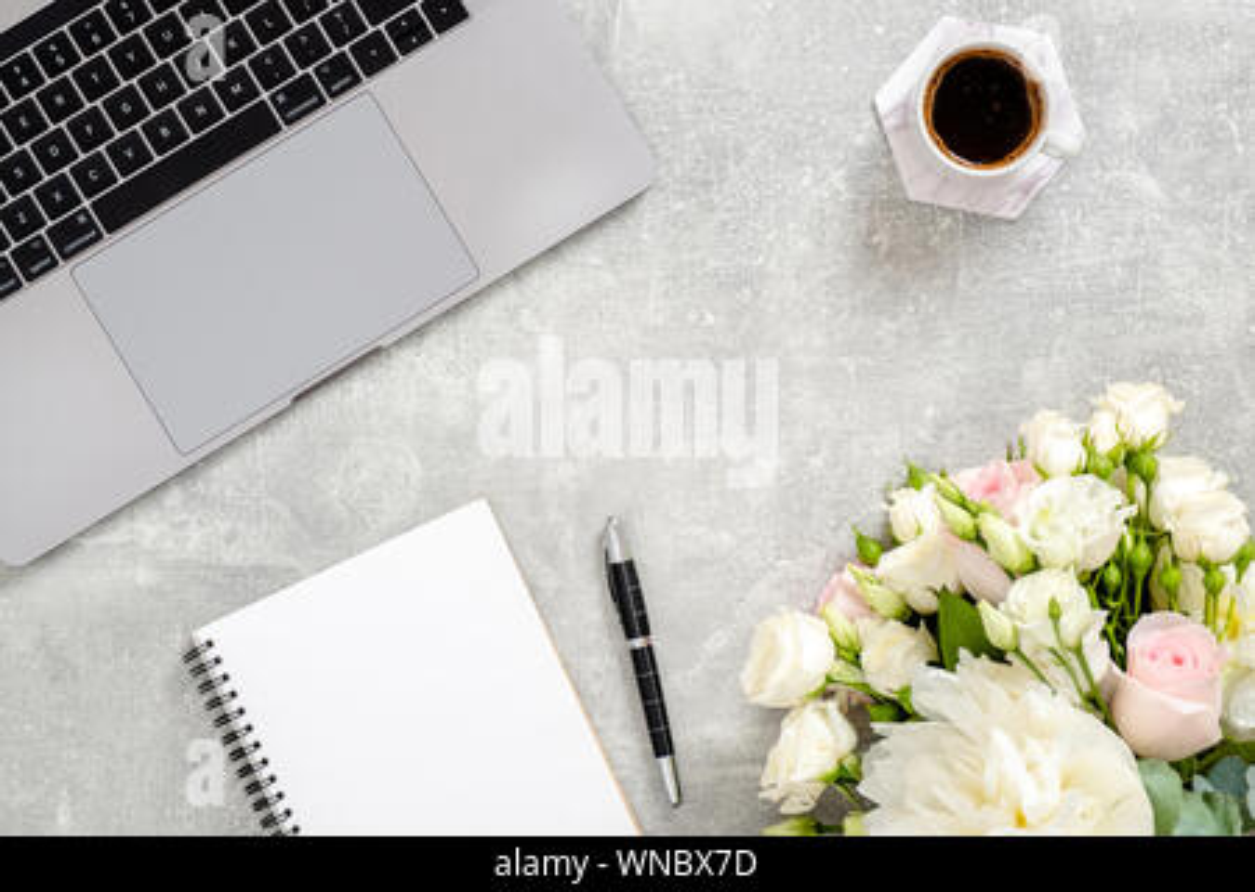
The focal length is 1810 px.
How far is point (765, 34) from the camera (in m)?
0.848
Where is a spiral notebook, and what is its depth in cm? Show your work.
Pixel: (411, 698)
Edges: (193, 653), (601, 748)
Apparent size = √((601 − 193)² + (748 − 653)²) = 419 px
Real size ≈ 19.5 cm
Depth = focal length × real size ÷ apparent size = 1810 × 19.5 ÷ 419 = 84.2 cm
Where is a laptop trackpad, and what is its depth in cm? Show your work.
Pixel: (277, 274)
Edges: (126, 363), (425, 182)
Apparent size = √((425 − 126)² + (363 − 182)²) = 350 px
Real size ≈ 15.9 cm
Depth = focal length × real size ÷ apparent size = 1810 × 15.9 ÷ 350 = 82.2 cm
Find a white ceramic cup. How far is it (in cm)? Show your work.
Pixel: (1044, 132)
Edges: (916, 87), (1080, 146)
Apparent size = √((1080 − 916)² + (146 − 87)²) = 174 px
Real size ≈ 7.8 cm
Depth = focal length × real size ÷ apparent size = 1810 × 7.8 ÷ 174 = 81.1 cm
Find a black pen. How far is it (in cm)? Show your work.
Pixel: (642, 653)
Edges: (612, 519), (679, 804)
Apparent size = √((679 − 612)² + (804 − 519)²) = 293 px
Real size ≈ 13.5 cm
Depth = focal length × real size ÷ apparent size = 1810 × 13.5 ÷ 293 = 83.4 cm
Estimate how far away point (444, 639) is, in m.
0.848
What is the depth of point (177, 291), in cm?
82.5
